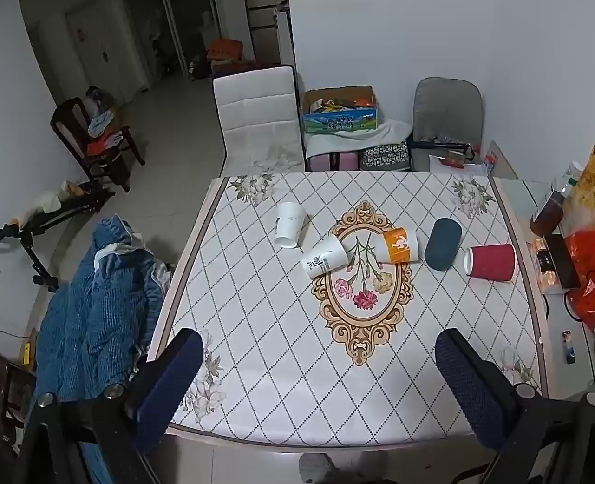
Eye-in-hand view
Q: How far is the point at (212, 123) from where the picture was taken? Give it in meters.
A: approximately 2.55 m
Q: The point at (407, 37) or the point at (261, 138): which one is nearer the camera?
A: the point at (407, 37)
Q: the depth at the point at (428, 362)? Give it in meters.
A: approximately 0.46 m
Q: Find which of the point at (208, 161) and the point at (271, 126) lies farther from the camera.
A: the point at (208, 161)
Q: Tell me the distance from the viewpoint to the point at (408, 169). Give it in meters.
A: approximately 1.29 m
